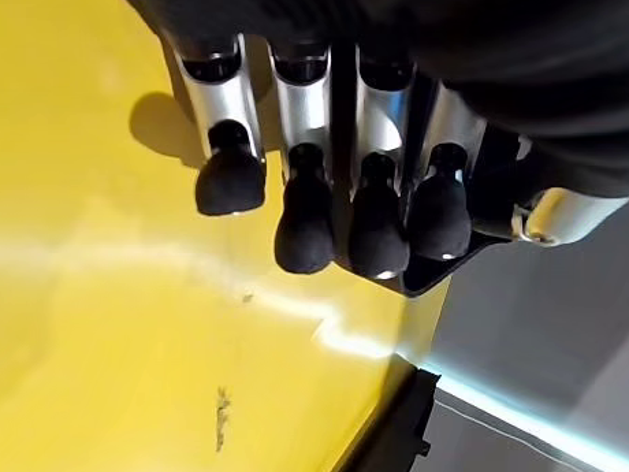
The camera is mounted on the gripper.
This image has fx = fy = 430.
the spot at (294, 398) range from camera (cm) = 23.3
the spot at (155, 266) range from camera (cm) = 12.6
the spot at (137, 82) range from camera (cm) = 10.4
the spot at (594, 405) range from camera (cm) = 67.1
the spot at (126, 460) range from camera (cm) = 14.4
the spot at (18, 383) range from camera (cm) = 10.6
